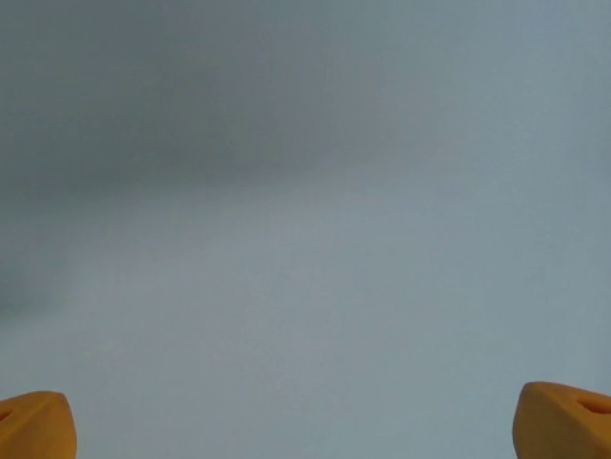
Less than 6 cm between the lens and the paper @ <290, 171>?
no
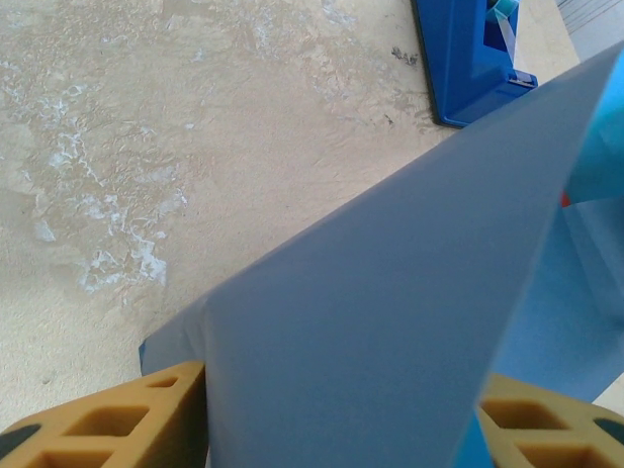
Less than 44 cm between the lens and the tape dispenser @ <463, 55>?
yes
